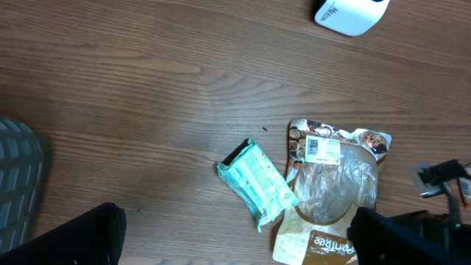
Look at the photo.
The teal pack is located 9.7 in from the end effector's fingertips.
